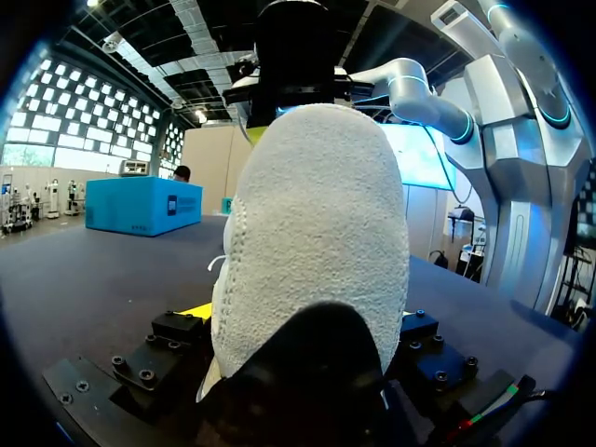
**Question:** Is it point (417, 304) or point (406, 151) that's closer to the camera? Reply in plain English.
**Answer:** Point (417, 304), I think.

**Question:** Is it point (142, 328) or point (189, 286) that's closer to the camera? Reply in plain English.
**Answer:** Point (142, 328), I think.

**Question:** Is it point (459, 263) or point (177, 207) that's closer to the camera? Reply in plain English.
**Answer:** Point (177, 207), I think.

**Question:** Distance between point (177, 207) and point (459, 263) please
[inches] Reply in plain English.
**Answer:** I'd say 108.1 in.

